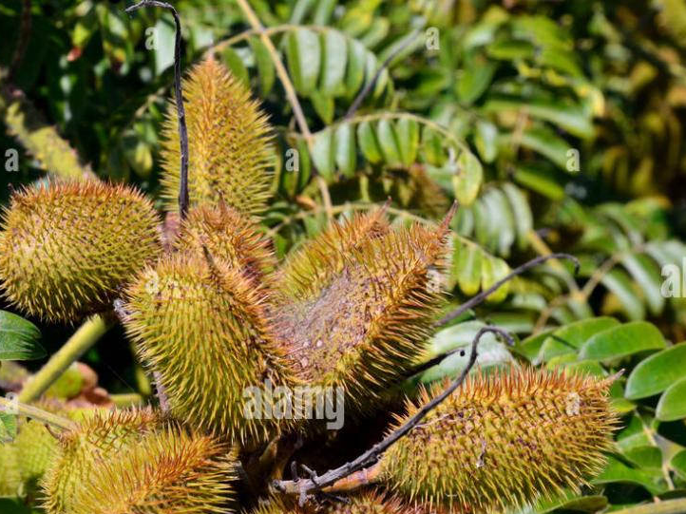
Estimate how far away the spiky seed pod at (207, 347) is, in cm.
56.4
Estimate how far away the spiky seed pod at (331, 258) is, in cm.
59.5
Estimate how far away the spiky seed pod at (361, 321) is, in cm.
57.1
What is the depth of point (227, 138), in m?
0.630
